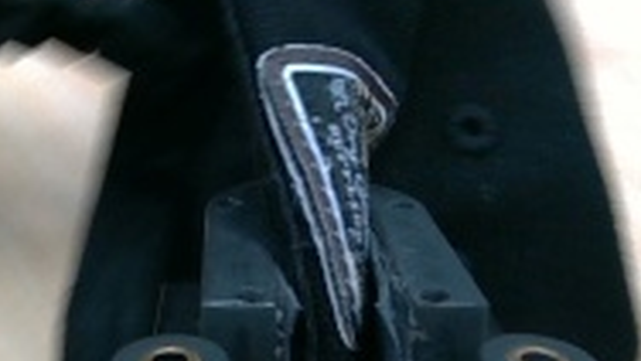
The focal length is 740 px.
Let me know the depth of the spot at (550, 59). Tell me briefly.
Answer: 13.6 centimeters, roughly.
Please determine how far apart the small sewn label at (325, 131) and the cap at (479, 131) are. Tell me briefly.
Answer: approx 4.6 centimeters
Looking at this photo, what's the depth of the spot at (550, 178)? Tell me briefly.
Answer: Somewhere near 13.5 centimeters.
How far away from the viewer does the small sewn label at (325, 131) sit? Tell me briefly.
Answer: Maybe 9.8 centimeters.
Estimate how far from the lens the cap at (479, 131) is. Answer in a sentence.
Answer: It's about 13.5 centimeters away.
